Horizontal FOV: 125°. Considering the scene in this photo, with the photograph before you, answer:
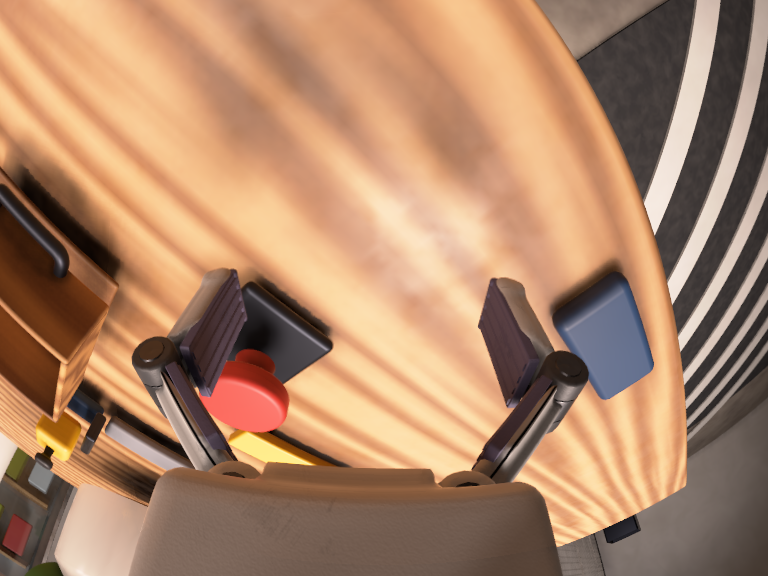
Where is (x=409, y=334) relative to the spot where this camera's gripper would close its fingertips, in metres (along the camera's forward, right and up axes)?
(0.095, 0.025, -0.027)

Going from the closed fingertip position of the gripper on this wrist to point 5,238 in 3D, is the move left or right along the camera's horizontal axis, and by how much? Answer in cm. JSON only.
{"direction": "left", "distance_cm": 21.3}

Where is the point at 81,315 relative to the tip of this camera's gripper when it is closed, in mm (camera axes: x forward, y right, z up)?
(12, -164, -12)

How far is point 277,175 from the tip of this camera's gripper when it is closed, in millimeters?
83

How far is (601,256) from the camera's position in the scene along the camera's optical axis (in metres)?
0.196

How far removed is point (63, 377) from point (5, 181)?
144 mm

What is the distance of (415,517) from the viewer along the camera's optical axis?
0.153 ft

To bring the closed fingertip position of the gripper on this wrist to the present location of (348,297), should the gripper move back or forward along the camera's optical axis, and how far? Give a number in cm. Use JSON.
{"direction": "forward", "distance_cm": 7.7}

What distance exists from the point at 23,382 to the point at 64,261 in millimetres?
133

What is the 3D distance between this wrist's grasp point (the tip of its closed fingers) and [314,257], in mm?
71

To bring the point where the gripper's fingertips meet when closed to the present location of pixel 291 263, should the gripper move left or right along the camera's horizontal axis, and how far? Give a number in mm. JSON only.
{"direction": "left", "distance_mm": 45}

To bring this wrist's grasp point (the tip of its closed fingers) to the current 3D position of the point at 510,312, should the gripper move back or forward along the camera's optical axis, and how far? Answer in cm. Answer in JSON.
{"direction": "back", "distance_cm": 2.3}

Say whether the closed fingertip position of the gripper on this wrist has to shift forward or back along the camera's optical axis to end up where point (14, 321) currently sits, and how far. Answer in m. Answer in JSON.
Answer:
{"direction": "forward", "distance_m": 0.039}

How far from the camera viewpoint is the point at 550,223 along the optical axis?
0.184m

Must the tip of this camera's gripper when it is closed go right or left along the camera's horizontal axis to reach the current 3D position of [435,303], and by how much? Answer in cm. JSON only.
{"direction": "right", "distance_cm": 4.0}

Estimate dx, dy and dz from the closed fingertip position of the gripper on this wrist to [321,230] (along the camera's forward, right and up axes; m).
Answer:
(0.051, -0.025, 0.035)

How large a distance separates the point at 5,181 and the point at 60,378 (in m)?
0.144

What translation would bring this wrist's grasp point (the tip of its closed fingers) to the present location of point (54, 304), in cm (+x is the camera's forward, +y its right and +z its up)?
(0.0, -17.5, -0.6)

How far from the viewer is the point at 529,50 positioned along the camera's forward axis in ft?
0.428

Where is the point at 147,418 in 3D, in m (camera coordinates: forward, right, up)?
(0.306, -0.258, -0.142)
